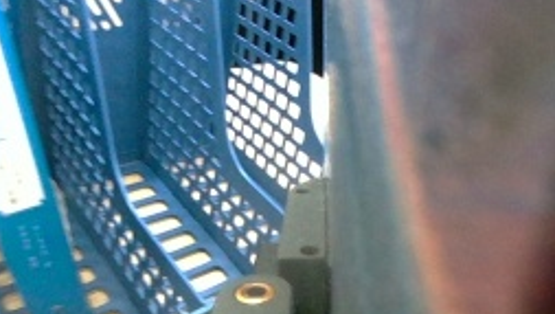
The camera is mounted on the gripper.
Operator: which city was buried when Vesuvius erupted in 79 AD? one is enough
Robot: Pompeii was buried by that eruption.
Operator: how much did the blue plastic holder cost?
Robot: Can't tell from a photo.
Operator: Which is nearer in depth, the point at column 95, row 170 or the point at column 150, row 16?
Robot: The point at column 95, row 170.
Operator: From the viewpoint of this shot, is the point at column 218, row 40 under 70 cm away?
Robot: Yes.
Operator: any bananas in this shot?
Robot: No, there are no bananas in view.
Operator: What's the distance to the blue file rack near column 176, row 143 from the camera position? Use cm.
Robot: Around 42 cm.
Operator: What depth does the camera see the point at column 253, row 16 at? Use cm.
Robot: Around 44 cm.
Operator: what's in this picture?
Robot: A blue plastic rack with perforated dividers and a slotted base, with dark gripper parts at the bottom and a blurry grey-brown surface close up on the right.
